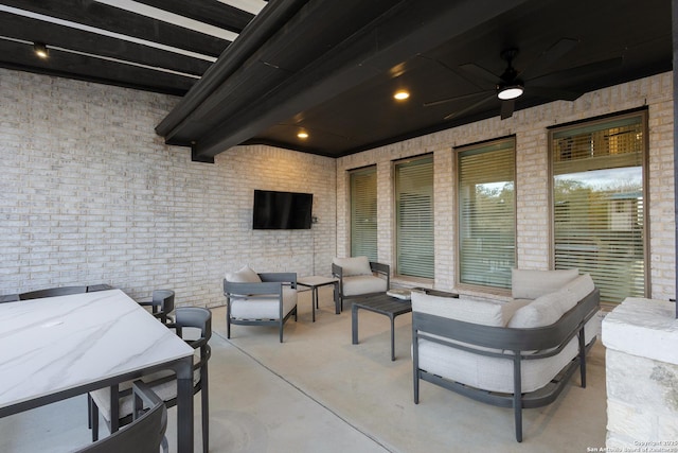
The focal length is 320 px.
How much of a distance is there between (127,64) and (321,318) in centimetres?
436

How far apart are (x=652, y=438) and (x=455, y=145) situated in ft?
16.3

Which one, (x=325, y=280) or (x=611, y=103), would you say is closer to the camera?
(x=611, y=103)

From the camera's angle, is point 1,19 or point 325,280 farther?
point 325,280

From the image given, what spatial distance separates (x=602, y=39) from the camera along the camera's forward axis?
10.1 feet

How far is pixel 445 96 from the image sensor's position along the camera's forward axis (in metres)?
4.43

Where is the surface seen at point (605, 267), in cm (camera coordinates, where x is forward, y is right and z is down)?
(407, 335, 52)

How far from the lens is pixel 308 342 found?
389 cm

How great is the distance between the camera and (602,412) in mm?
2367

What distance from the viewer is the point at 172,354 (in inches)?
58.3

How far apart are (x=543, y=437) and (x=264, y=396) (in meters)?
2.03

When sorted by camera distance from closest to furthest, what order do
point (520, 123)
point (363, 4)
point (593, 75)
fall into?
point (363, 4)
point (593, 75)
point (520, 123)

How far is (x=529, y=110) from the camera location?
15.1 feet

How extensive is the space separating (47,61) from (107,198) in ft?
5.74

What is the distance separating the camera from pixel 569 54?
3334mm

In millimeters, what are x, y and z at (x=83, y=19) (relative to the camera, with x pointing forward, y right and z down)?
(2986, -2363, -1908)

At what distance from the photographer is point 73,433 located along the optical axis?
7.29 ft

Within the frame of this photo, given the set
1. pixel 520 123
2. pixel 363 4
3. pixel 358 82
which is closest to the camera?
pixel 363 4

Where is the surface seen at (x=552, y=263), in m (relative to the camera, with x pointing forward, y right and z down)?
(4.41, 2.91, 0.51)

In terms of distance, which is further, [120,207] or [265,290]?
[120,207]

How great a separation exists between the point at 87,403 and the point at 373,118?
4860 mm

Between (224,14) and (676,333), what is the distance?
12.1 ft

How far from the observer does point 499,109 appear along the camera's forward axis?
4.82 m
